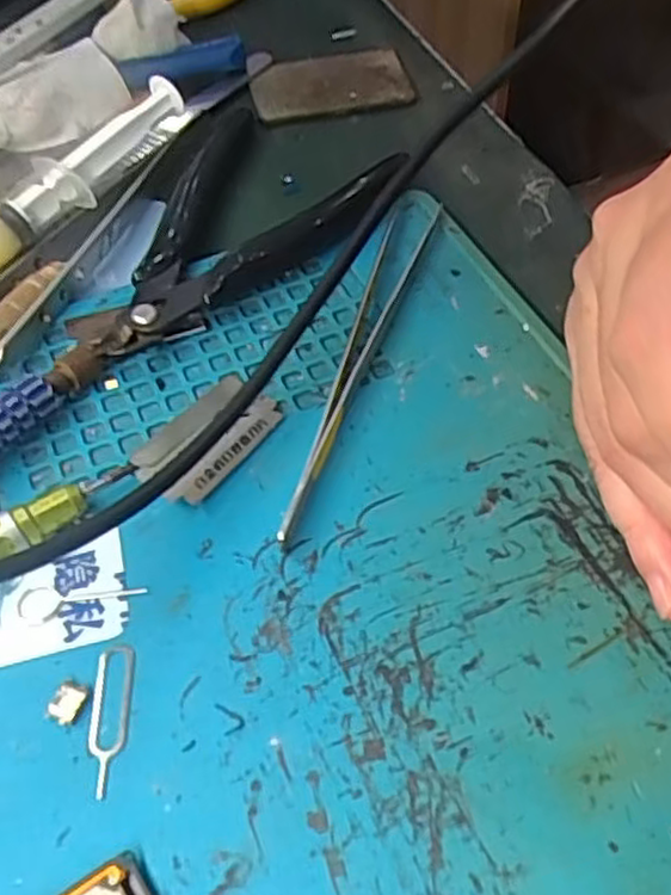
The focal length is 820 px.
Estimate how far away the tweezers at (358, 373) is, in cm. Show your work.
Opposite edges: (437, 206), (279, 546)
Real size parallel to the image plane: about 10.8 cm
Size in pixels = sqrt((437 - 279)^2 + (546 - 206)^2) = 375 px
Depth = focal length * real size / size in pixels = 820 * 10.8 / 375 = 23.6 cm
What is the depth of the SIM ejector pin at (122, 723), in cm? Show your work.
Opposite edges: (120, 645), (98, 801)
Real size parallel to the image plane: about 3.4 cm
Size in pixels = sqrt((120 - 98)^2 + (801 - 645)^2) = 158 px
Depth = focal length * real size / size in pixels = 820 * 3.4 / 158 = 17.6 cm
